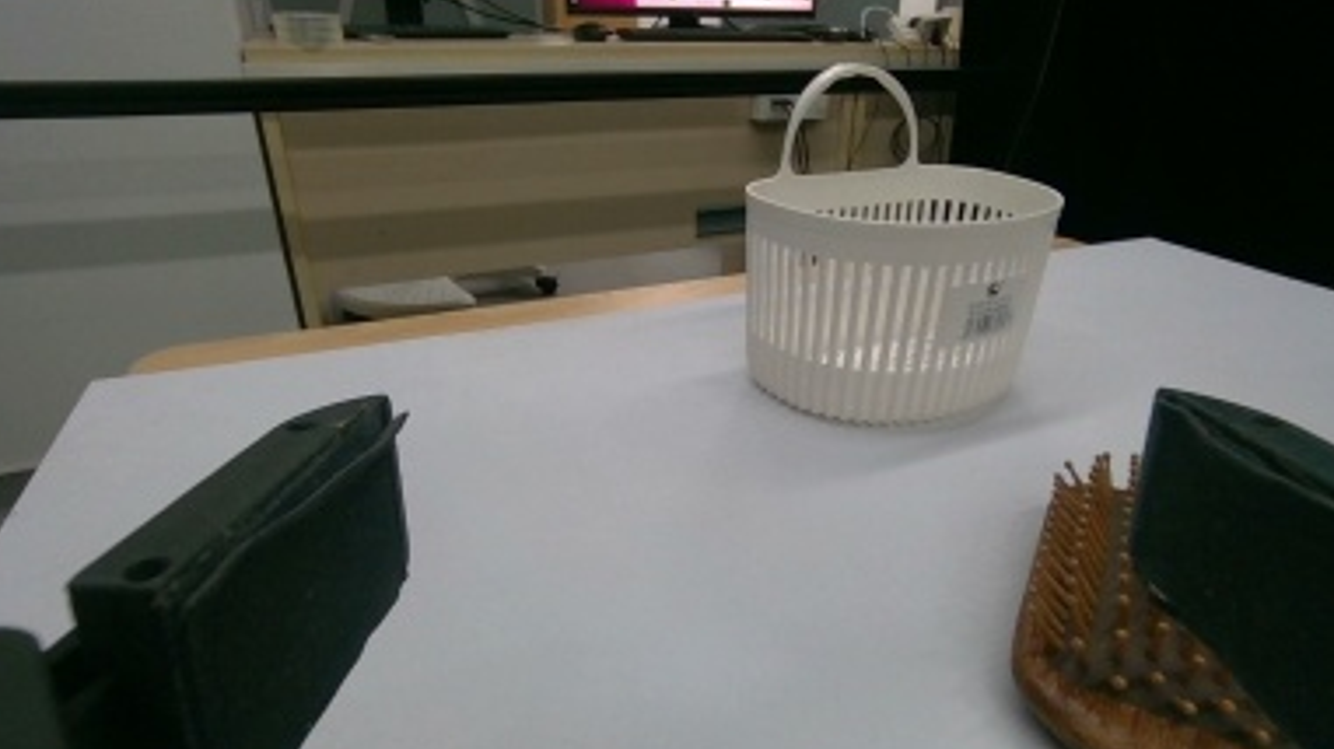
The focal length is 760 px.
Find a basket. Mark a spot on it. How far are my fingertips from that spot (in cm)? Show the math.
Where the fingertips would meet: pixel (752, 424), depth: about 11.4 cm
Basket: pixel (901, 250), depth: about 32.0 cm
Ahead = object depth - fingertip depth = 32.0 - 11.4 = 20.6 cm
Right of the fingertips: about 8.0 cm
Down from the fingertips: about -6.0 cm
Distance = sqrt(ahead^2 + right^2 + down^2) = sqrt(20.6^2 + 8.0^2 + (-6.0)^2) = 22.9 cm
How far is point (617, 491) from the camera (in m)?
0.314
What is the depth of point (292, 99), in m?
0.970
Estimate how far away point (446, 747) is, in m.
0.203
